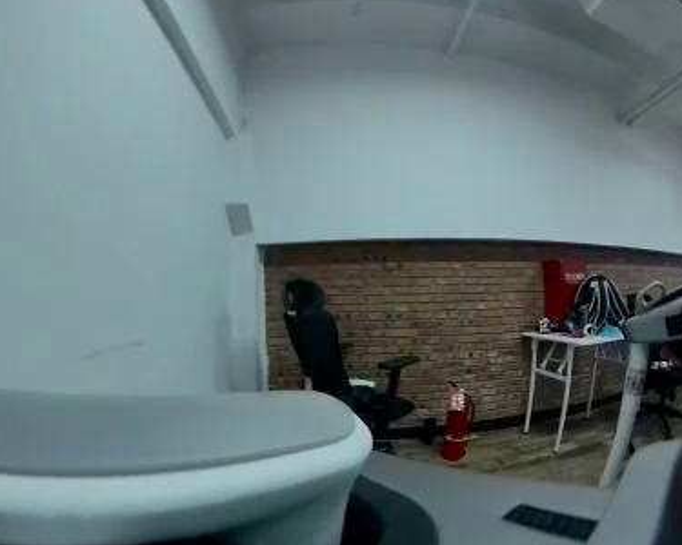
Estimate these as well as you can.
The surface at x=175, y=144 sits 3.0 feet from the camera.
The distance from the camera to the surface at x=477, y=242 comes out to 6.7 feet.
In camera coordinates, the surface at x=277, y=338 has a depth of 6.1 feet.
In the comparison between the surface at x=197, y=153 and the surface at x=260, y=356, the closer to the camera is the surface at x=197, y=153.
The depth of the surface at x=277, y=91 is 6.0 feet.
